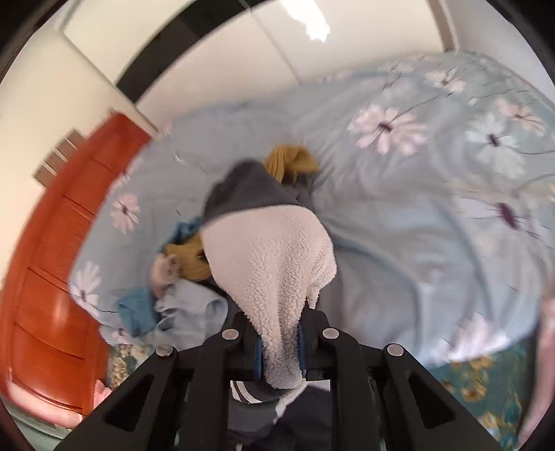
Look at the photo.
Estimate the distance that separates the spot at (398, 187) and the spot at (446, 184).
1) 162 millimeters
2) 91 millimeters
2)
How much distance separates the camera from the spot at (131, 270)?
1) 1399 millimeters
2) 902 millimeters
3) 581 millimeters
3)
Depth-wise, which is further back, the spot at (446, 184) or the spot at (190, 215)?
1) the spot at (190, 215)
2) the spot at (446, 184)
1)
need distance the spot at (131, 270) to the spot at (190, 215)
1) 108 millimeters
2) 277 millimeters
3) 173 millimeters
2)
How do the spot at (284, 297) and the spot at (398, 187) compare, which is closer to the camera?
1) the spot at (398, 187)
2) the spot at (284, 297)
2)
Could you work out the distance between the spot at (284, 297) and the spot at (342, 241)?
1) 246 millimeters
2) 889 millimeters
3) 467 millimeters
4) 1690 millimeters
1)
